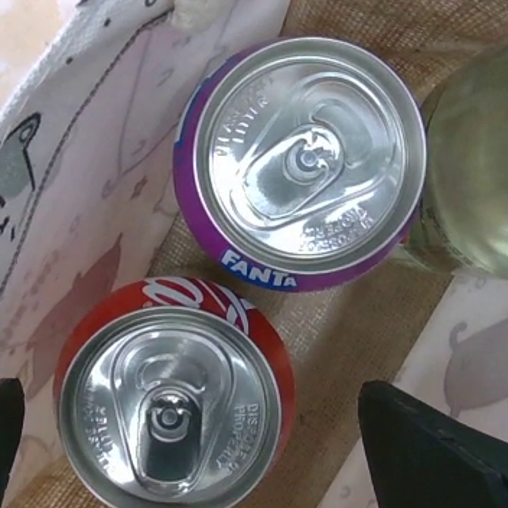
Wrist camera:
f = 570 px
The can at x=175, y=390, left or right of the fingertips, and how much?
4 millimetres to the left
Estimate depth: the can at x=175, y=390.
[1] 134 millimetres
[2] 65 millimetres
[1]
